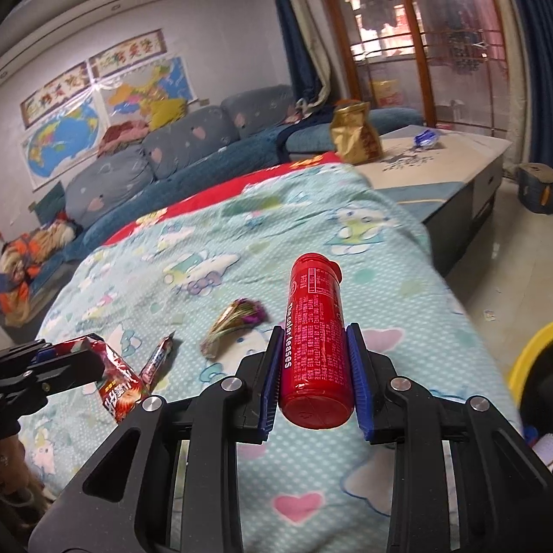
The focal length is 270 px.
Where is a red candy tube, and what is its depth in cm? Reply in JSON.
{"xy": [315, 338], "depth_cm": 9.9}
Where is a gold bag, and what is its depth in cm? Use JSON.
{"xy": [353, 134], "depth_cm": 91.3}
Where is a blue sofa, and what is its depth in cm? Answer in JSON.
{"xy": [161, 171], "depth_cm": 207.7}
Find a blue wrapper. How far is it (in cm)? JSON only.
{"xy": [426, 139], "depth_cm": 100.6}
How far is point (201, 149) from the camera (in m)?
2.231
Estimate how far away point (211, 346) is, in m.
0.236
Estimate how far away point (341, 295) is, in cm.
25.3
